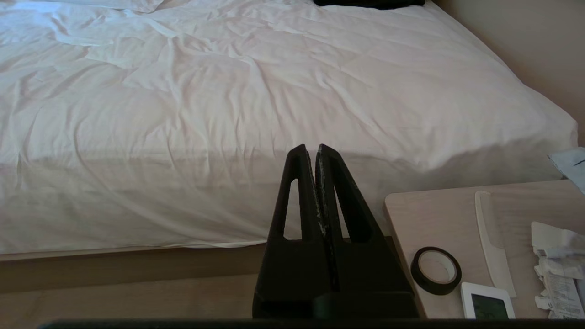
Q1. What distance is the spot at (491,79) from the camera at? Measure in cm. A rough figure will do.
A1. about 57 cm

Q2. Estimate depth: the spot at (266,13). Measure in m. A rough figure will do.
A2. about 0.89 m

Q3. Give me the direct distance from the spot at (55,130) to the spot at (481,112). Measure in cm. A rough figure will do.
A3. about 73 cm

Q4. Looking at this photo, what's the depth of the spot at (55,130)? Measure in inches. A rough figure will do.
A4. about 19 in

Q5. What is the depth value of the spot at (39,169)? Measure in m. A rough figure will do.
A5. about 0.48 m

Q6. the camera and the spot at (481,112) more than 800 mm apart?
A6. no

